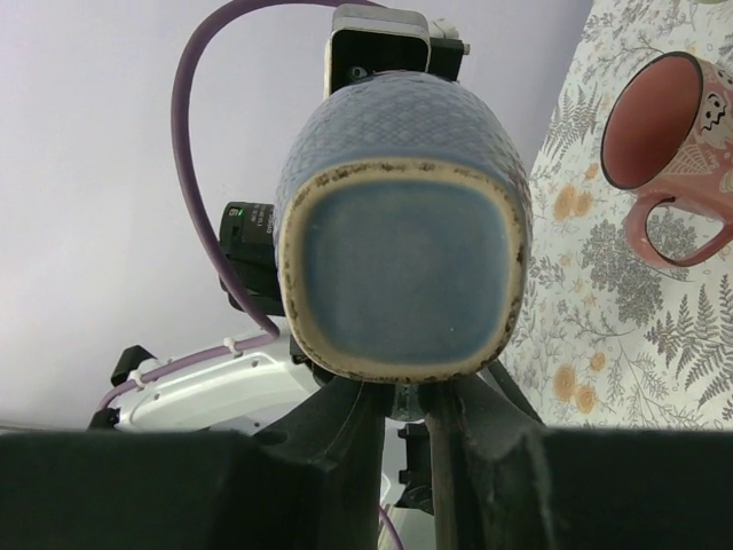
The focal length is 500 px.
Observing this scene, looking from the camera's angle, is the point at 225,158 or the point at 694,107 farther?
the point at 225,158

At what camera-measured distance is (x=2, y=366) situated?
77.9 cm

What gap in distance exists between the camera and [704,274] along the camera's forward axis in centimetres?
36.3

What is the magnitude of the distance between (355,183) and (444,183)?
1.5 cm

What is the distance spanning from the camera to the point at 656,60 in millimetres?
299

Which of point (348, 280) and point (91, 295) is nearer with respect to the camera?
point (348, 280)

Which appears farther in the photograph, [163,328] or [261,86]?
[163,328]

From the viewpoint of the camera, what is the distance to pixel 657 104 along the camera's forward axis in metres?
0.308

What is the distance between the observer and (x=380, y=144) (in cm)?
8.3

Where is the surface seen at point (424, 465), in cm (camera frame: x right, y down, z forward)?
(5.8, 19.2, 49.1)

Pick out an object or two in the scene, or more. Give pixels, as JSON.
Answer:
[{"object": "red patterned mug", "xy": [676, 126]}]

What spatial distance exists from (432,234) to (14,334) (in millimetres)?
864

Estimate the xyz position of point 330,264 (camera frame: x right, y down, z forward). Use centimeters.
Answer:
(-0.6, -0.2, 8.6)

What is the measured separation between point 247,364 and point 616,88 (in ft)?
1.600

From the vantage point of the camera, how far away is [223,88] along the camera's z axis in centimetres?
66.9

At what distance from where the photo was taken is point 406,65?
0.214 m

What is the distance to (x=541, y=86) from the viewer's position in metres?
0.707

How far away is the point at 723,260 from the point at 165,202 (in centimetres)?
66.3
